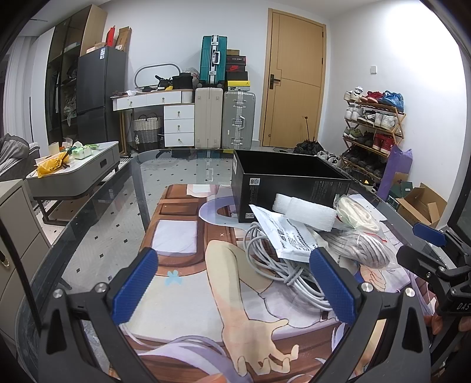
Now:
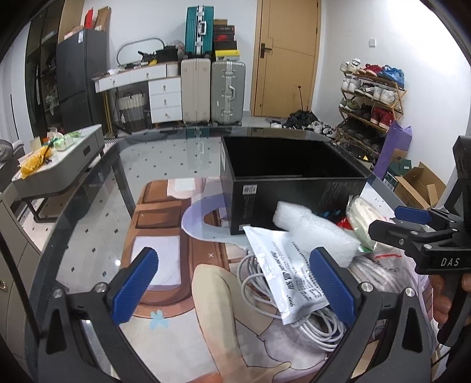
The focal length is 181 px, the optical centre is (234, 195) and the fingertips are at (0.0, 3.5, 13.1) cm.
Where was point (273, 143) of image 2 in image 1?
[276, 156]
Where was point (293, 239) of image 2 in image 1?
[287, 218]
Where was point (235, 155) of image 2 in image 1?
[244, 160]
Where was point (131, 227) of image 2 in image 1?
[155, 214]
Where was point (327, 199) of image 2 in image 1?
[316, 196]
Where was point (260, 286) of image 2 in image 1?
[262, 256]
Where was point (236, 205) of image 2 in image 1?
[244, 195]
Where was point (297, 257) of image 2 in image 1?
[290, 228]
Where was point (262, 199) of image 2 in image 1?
[264, 193]
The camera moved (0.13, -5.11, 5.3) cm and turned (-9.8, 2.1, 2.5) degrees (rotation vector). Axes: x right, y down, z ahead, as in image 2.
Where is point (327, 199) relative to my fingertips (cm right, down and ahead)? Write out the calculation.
Match in image 1: (316, 196)
Lens distortion: small
Corrected for the turn = (316, 196) rotated by (9.8, -2.1, -2.5) degrees = (309, 162)
Parallax in y = 162 - 199 = -37 px
Pixels from centre = 162 - 195 = -33 px
Depth = (focal length × move down - pixels from centre × move ahead) / parallax = (181 × (-5.11) - (-33) × 5.3) / (-37) = (-924.91 - (-174.9)) / (-37) = -750.01 / (-37) = 20.3 cm
Right of the camera ≈ 11.4 cm
Down from the camera ≈ 0.4 cm
Offset = (right, down, depth) - fingertips = (11.4, 0.4, 20.3) - (0.0, 3.5, 13.1) = (11.4, -3.1, 7.2) cm
If I closed now, would that point be between the fingertips? no
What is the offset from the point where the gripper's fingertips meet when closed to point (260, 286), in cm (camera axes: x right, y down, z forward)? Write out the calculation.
Match in image 1: (262, 256)
Lens distortion: too large to triangulate
Depth by eye ≈ 15.1 cm
Right of the camera ≈ 2.4 cm
Down from the camera ≈ 8.4 cm
Offset = (right, down, depth) - fingertips = (2.4, 8.4, 15.1) - (0.0, 3.5, 13.1) = (2.4, 4.9, 2.0) cm
If I closed now, would that point be between the fingertips? no
